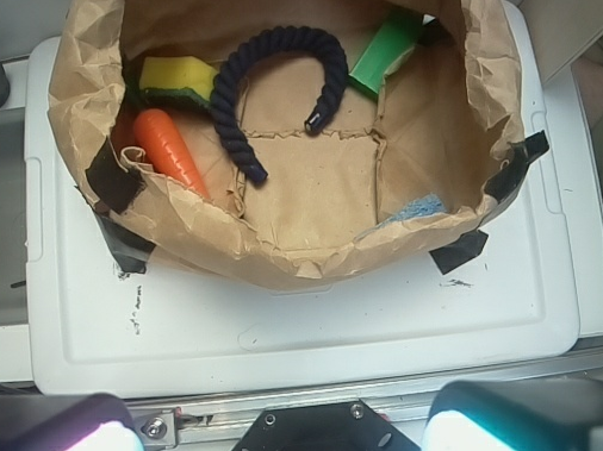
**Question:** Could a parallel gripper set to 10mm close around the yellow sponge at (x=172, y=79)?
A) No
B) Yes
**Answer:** A

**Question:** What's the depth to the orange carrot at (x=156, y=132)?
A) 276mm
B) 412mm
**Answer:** A

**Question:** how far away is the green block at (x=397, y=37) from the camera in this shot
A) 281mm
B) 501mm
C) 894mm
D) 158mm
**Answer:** A

